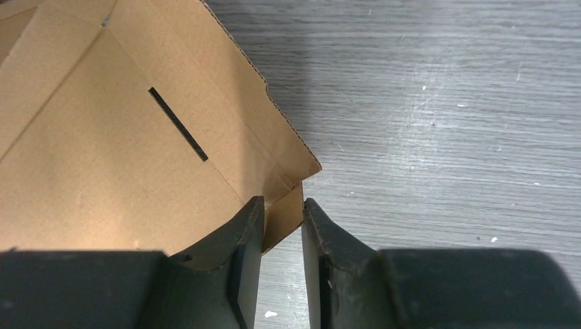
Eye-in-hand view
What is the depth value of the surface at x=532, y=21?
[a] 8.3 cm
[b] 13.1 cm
b
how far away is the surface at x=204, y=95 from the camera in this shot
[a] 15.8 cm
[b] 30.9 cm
a
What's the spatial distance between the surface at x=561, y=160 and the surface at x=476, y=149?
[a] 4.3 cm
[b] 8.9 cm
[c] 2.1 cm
a
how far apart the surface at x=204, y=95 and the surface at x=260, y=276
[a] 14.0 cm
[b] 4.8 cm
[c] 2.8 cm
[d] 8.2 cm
a
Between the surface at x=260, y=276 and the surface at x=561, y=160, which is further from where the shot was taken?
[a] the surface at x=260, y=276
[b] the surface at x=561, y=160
a
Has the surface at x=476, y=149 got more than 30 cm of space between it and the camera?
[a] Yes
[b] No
b
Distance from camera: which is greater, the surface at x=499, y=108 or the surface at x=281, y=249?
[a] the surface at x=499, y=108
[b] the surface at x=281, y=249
b
